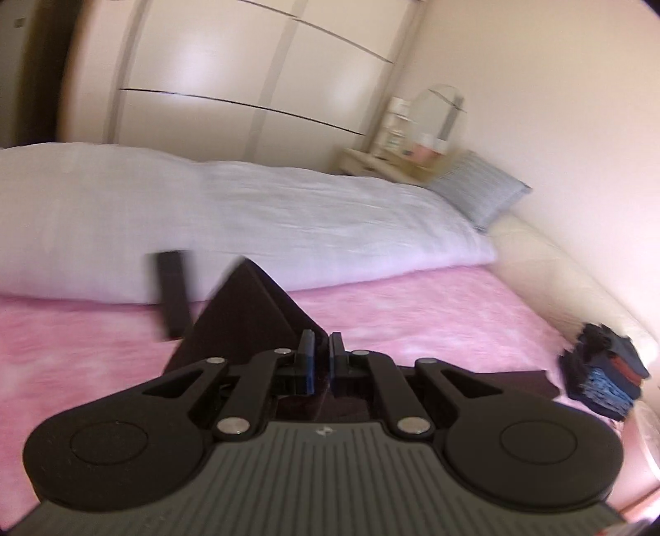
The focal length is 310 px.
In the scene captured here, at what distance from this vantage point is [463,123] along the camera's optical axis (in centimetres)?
148.6

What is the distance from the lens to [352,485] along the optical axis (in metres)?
0.045

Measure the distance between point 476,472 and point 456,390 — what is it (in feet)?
0.106

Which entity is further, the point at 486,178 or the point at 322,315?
the point at 486,178

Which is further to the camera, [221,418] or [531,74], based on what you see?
[531,74]

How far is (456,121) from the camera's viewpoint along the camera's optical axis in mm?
1510

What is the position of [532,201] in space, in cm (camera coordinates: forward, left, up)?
(126.2, -101.7, 33.5)

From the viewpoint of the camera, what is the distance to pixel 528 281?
115.7 cm

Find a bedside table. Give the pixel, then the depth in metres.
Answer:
(395, 161), 1.818 metres

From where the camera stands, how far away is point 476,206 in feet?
3.993

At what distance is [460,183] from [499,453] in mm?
1430

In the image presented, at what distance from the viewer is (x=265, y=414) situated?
0.225ft

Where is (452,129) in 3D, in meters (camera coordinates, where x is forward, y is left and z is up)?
(1.537, -0.713, 0.800)

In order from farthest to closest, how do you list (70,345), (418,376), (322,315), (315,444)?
1. (322,315)
2. (70,345)
3. (418,376)
4. (315,444)

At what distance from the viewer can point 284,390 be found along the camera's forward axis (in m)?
0.101

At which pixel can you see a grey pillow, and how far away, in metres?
[478, 189], 1.235 metres

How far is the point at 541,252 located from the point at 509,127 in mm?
688

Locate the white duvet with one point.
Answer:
(288, 214)

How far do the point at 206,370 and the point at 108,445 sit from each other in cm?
4.3

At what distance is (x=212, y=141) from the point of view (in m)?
1.578
